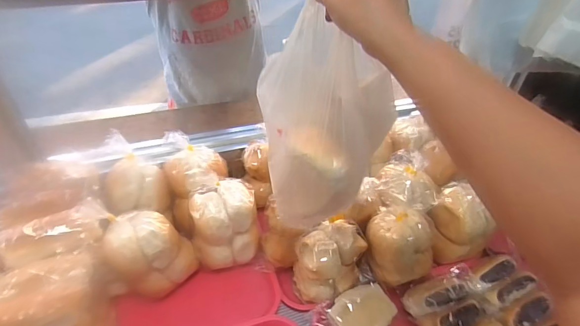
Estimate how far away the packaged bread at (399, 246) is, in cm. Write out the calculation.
Opposite edges: (395, 205), (395, 286)
Actual span ≈ 13.4 cm
Span in the image = 286 − 205 = 81 px
Focal length ≈ 370 px
Depth = focal length × actual span / span in the image = 370 × 13.4 / 81 = 61.2 cm
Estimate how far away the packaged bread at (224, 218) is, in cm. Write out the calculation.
Opposite edges: (224, 179), (224, 268)
Actual span ≈ 15.5 cm
Span in the image = 268 − 179 = 89 px
Depth = focal length × actual span / span in the image = 370 × 15.5 / 89 = 64.4 cm
